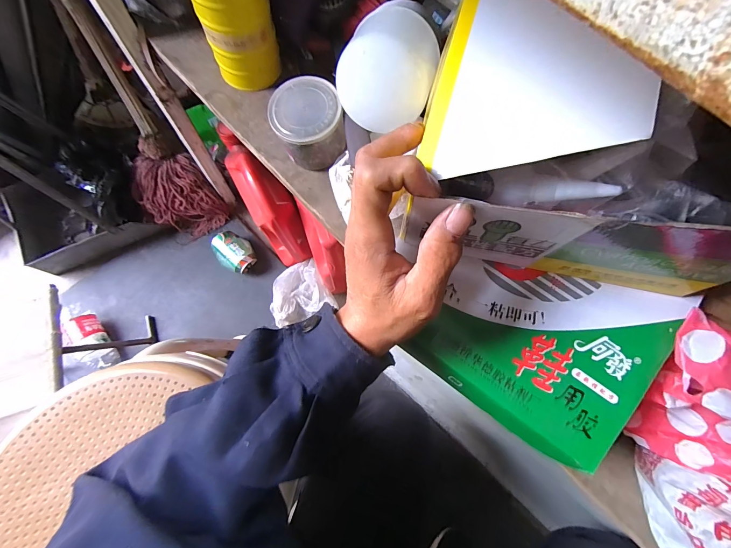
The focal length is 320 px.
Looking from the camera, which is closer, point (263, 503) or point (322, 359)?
point (322, 359)

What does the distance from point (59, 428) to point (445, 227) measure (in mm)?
387

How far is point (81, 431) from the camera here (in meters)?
0.297

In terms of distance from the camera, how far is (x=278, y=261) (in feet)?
2.535

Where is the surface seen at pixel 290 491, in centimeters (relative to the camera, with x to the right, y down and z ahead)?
(-8.3, 24.3, 35.5)

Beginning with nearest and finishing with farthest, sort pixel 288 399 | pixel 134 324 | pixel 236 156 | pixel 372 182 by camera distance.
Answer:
pixel 372 182 → pixel 288 399 → pixel 236 156 → pixel 134 324

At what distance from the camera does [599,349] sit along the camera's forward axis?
267mm

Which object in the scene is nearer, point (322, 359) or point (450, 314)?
point (322, 359)

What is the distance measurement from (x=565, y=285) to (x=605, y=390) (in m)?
0.090

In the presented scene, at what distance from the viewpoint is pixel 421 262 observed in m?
0.191

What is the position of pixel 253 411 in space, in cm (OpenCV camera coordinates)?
(-7.9, 9.6, 22.4)

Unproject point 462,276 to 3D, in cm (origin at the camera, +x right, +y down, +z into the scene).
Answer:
(8.6, 0.3, 28.2)

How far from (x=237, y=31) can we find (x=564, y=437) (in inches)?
20.31

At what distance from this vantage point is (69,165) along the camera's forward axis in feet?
2.139

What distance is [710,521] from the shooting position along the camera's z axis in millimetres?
249

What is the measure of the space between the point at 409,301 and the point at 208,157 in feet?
2.062

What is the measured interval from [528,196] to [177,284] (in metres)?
0.760

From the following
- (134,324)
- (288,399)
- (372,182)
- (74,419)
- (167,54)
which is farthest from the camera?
(134,324)

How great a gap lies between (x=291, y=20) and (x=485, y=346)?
1.445 feet

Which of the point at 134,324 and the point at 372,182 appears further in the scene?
the point at 134,324

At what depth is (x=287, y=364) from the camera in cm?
24.0

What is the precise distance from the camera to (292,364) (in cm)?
23.8

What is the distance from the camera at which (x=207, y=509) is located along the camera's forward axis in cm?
21.4
